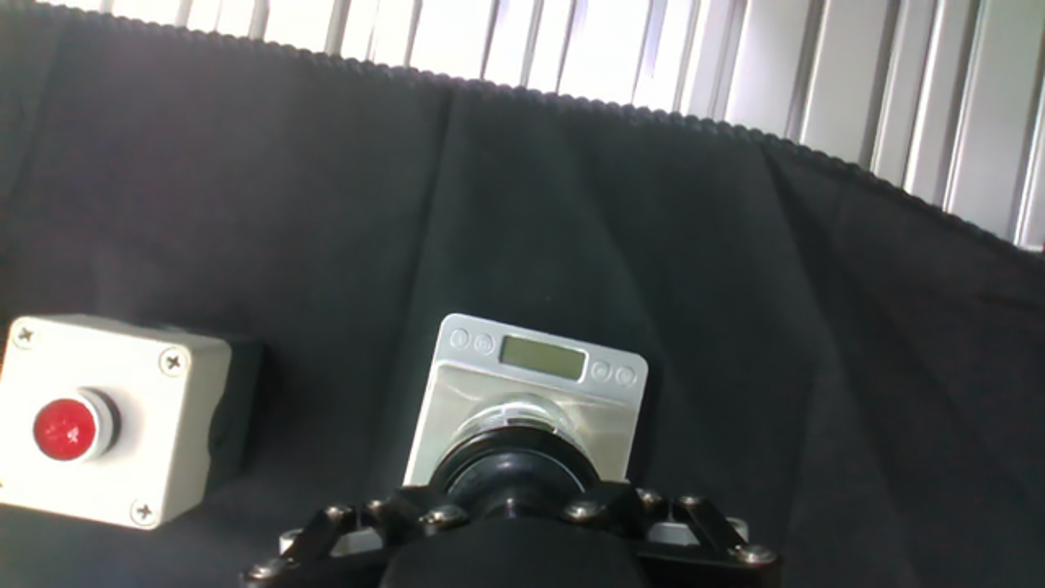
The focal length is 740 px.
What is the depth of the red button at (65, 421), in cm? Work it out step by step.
True size ≈ 2.3 cm
Edge pixels: (65, 399), (65, 459)
Size in pixels = 459 - 399 = 60 px
Distance from the camera = focal length · true size / size in pixels = 740 · 2.3 / 60 = 28.4 cm
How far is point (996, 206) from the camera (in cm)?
38.3
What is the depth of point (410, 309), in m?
0.38
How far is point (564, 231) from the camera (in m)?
0.38
